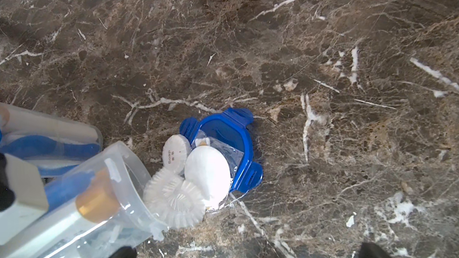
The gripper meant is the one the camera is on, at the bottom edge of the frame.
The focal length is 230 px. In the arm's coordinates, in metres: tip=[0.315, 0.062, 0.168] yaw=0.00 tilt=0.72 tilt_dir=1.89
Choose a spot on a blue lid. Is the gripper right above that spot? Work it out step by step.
Blue lid: at (225, 126)
Going straight down, the gripper lands at: (288, 210)
Gap right in the image ~ -0.059 m
Gap up in the image ~ 0.080 m
Image right, in the arm's axes = (cos(yaw), sin(yaw)) = (cos(0.00), sin(0.00)) = (1.000, 0.000)
Image up, in the arm's axes = (-sin(yaw), cos(yaw)) = (0.000, 1.000)
Move = gap right * image right + gap up * image up = -0.059 * (1.000, 0.000) + 0.080 * (0.000, 1.000) = (-0.059, 0.080) m
Goal = tip + move = (0.315, 0.062) + (-0.059, 0.080) = (0.256, 0.142) m
Length of the move = sqrt((-0.059)**2 + 0.080**2) = 0.099 m
Lined up (within 0.02 m)? 0.099 >= 0.02, so no
